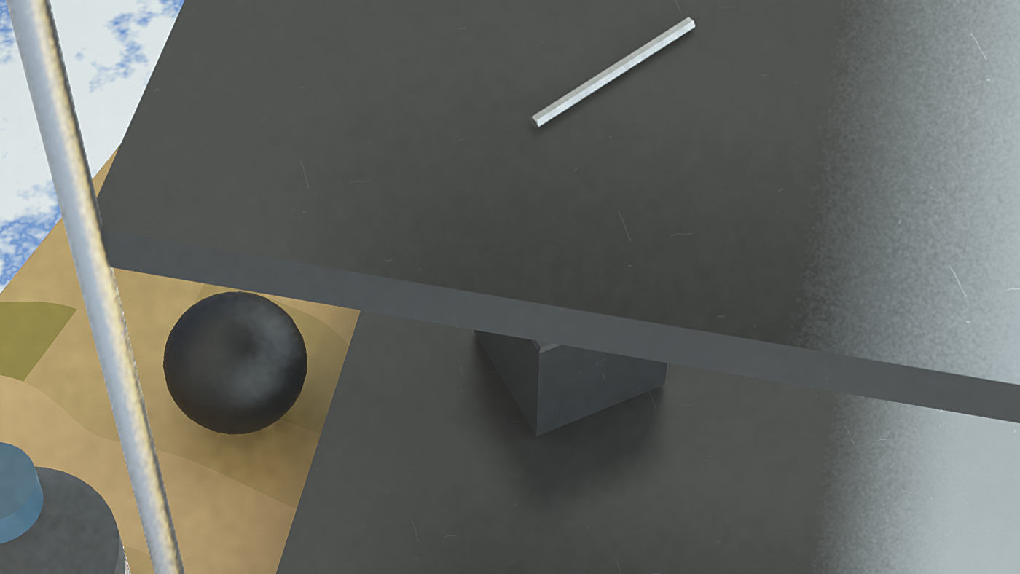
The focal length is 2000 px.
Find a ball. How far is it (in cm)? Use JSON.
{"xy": [234, 363], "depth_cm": 76.8}
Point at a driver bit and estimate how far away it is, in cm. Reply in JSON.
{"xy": [611, 73], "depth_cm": 50.5}
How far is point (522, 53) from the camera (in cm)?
51.4
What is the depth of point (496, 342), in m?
0.80
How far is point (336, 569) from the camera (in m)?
0.76
